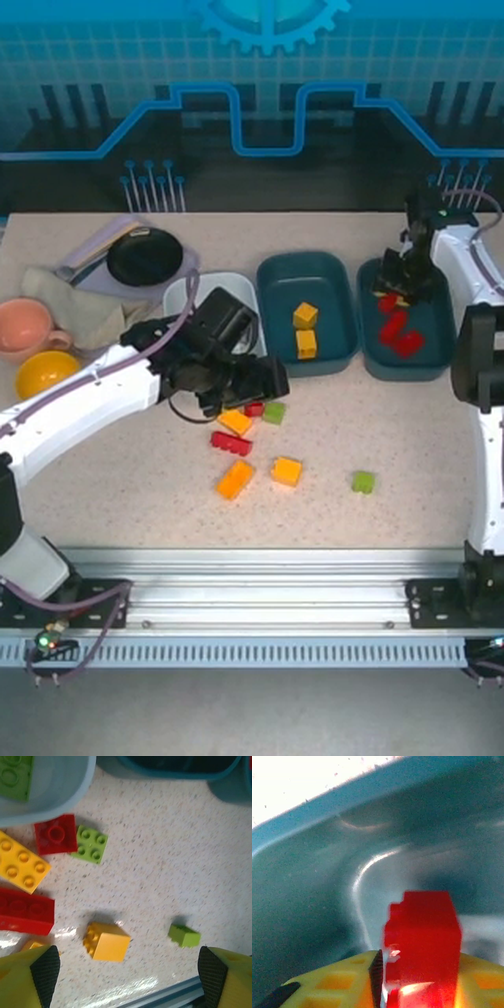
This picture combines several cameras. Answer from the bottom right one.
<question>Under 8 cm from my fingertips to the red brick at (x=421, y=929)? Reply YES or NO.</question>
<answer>YES</answer>
